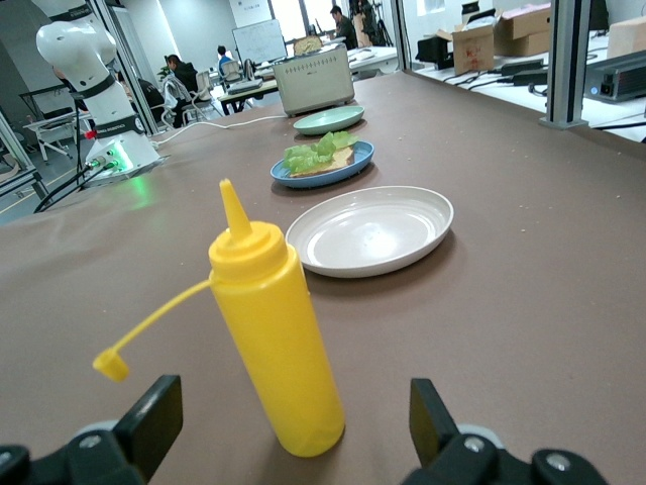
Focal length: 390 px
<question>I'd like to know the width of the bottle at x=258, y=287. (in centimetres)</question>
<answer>4.4 centimetres</answer>
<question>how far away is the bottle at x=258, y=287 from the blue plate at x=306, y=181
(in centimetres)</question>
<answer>49.0 centimetres</answer>
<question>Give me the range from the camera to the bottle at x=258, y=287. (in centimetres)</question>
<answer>18.1 centimetres</answer>
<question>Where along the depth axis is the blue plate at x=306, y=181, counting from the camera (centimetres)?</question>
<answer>65.5 centimetres</answer>
